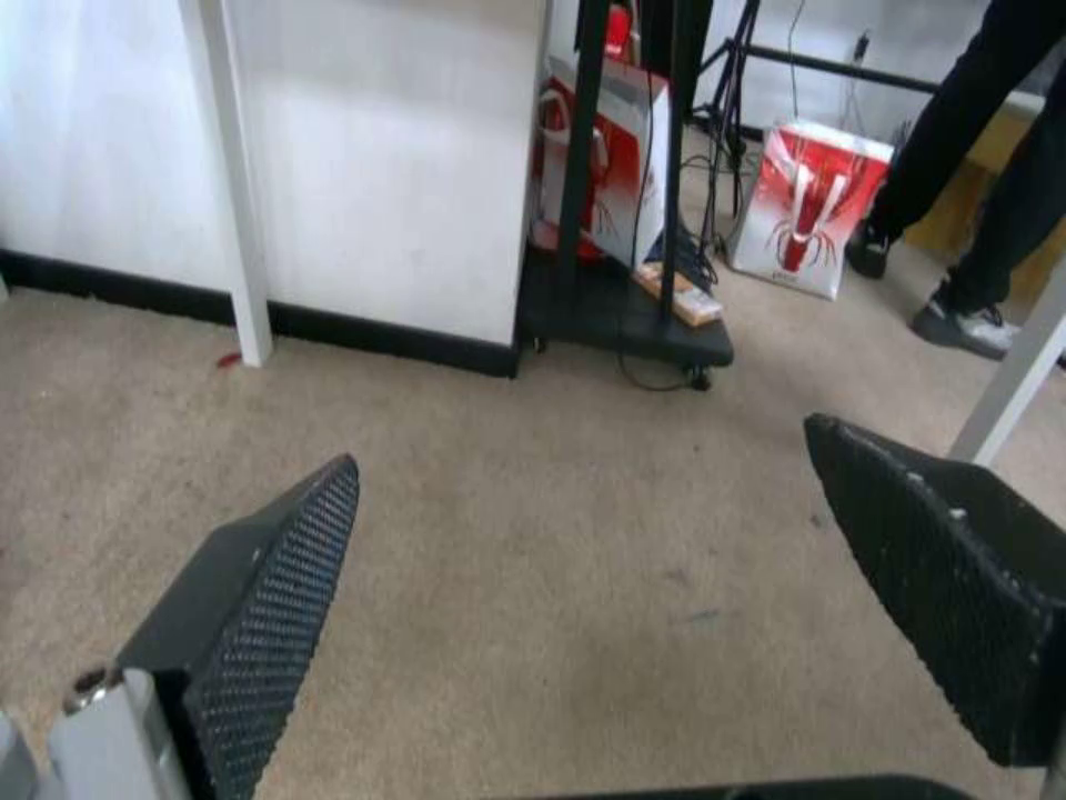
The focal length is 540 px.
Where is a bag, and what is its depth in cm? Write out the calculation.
Pixel: (820, 173)
Opposite edges: (753, 189), (858, 221)
Span in the image = √((858 - 753)² + (221 - 189)²) = 110 px
Actual span ≈ 26.1 cm
Depth = focal length · actual span / span in the image = 540 · 26.1 / 110 = 128.1 cm
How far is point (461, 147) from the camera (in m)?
0.795
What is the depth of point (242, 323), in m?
0.840
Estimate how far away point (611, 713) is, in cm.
57.0
